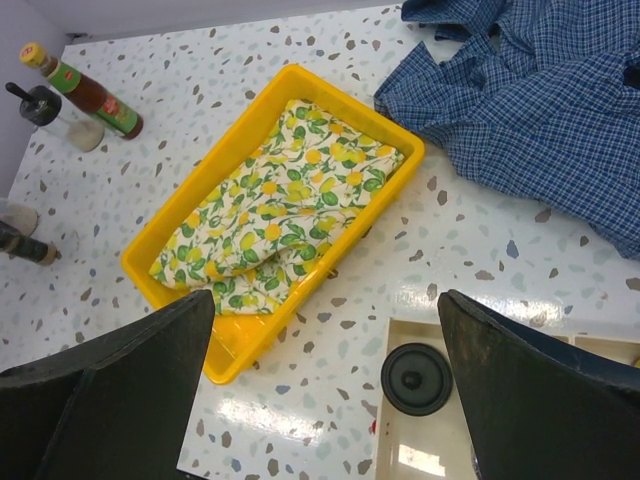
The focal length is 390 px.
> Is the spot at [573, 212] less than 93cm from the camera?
yes
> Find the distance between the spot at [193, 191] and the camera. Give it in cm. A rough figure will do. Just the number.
55
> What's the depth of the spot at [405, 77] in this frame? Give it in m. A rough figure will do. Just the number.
0.53
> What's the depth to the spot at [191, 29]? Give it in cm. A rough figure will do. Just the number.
73
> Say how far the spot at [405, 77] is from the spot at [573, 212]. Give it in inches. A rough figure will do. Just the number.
11
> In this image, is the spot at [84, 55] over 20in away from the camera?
yes
